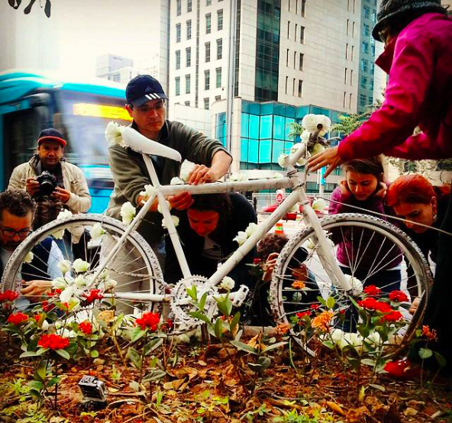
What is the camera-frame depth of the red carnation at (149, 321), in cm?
203.3
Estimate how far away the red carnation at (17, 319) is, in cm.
221.0
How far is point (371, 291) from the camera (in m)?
2.146
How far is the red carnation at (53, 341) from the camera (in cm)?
197.7
